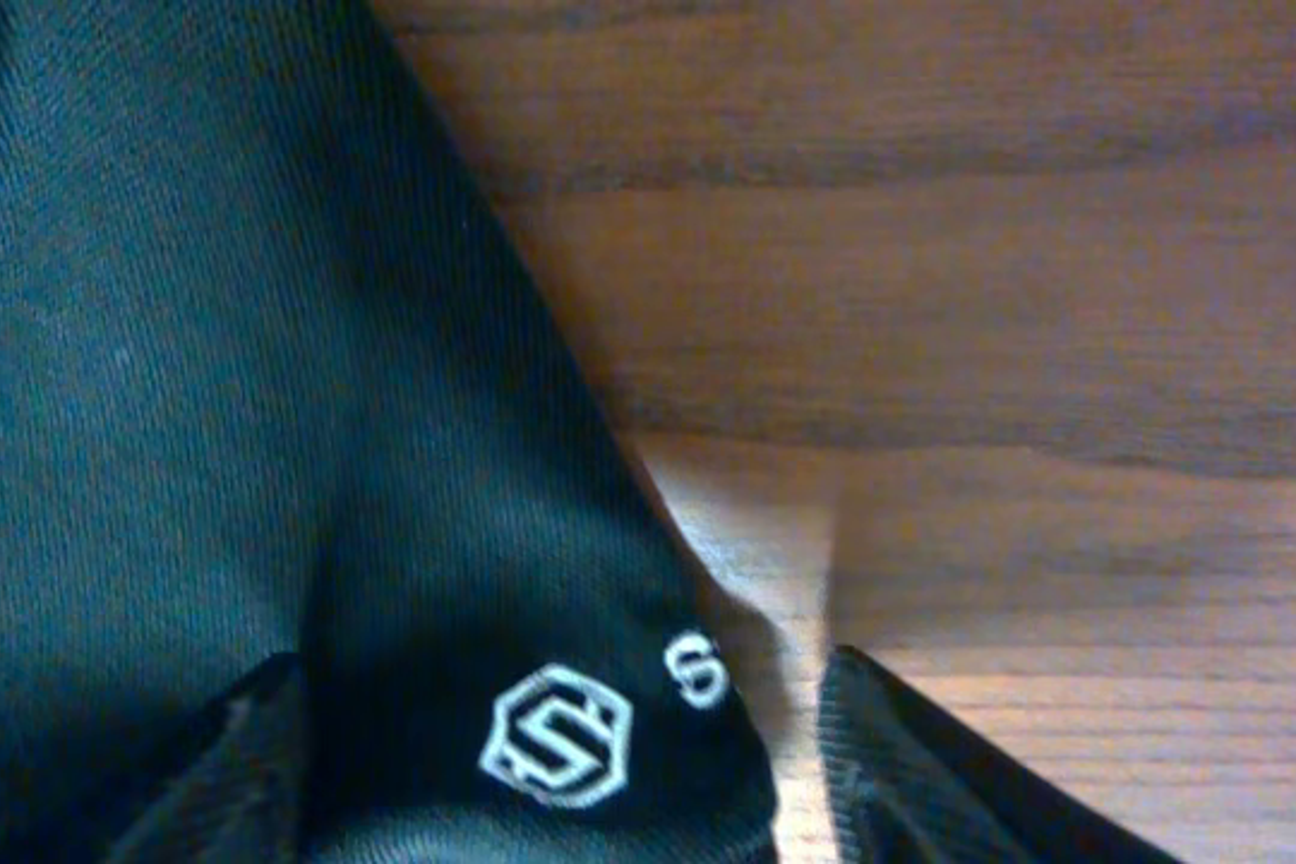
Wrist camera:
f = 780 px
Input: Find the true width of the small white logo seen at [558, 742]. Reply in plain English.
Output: The small white logo seen at [558, 742]: about 0.018 m.
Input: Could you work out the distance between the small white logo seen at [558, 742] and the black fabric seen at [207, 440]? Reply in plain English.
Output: Straight line: 0.056 m.
